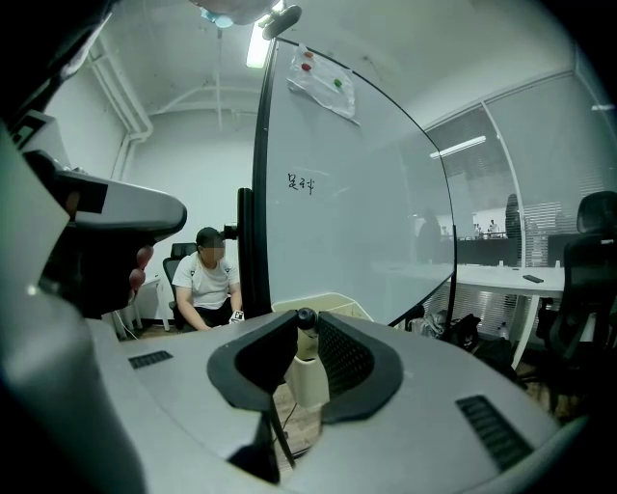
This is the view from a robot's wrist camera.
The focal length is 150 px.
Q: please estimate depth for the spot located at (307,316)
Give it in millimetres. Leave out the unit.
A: 102
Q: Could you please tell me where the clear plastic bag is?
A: On the whiteboard, near its top
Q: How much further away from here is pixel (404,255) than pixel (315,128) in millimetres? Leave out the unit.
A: 119
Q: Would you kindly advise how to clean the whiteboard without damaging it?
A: Please wipe its surface gently with a soft, dry cloth or eraser.
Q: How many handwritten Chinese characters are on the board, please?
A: Two characters
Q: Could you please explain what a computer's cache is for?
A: It keeps frequently used data close at hand so that it can be accessed more quickly.
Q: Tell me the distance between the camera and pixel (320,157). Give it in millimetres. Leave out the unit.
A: 226
